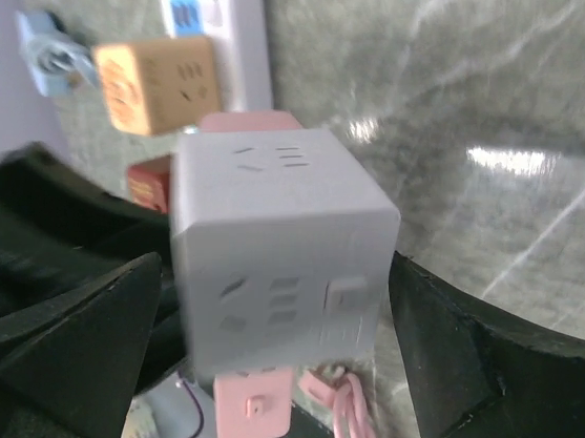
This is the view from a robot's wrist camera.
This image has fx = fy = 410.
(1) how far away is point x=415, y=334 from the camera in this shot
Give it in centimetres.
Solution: 11.6 centimetres.
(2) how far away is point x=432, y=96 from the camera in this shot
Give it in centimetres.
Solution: 21.3 centimetres.
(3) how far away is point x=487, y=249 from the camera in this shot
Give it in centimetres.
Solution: 22.4 centimetres.
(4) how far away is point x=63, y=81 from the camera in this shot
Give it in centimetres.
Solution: 50.5 centimetres.
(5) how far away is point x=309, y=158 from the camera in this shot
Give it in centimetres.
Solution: 13.8 centimetres.
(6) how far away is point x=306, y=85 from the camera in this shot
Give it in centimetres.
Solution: 26.8 centimetres.
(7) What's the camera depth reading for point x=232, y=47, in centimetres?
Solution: 25.9 centimetres.
